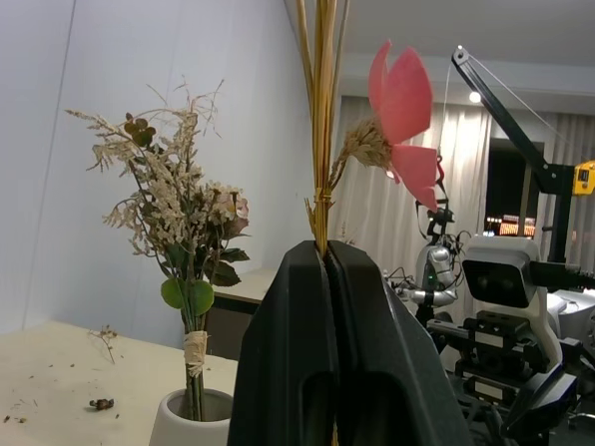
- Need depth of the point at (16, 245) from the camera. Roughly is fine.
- 0.66 meters
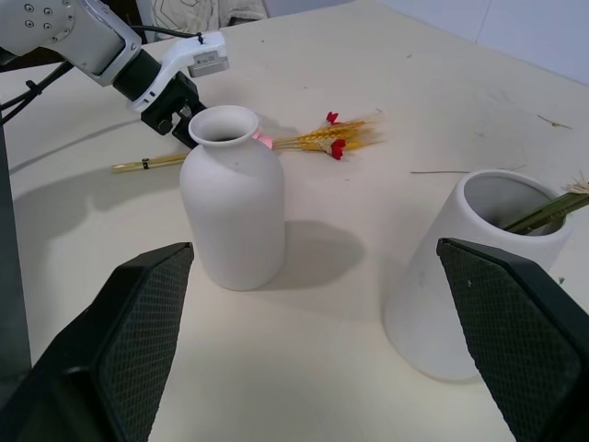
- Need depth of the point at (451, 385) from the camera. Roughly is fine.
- 0.25 meters
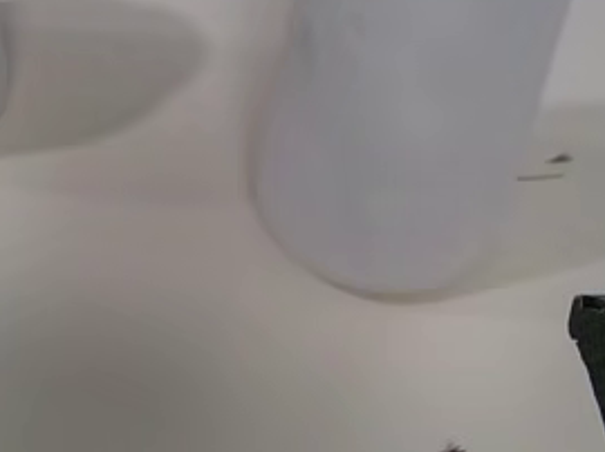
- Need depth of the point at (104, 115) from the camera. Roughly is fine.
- 0.31 meters
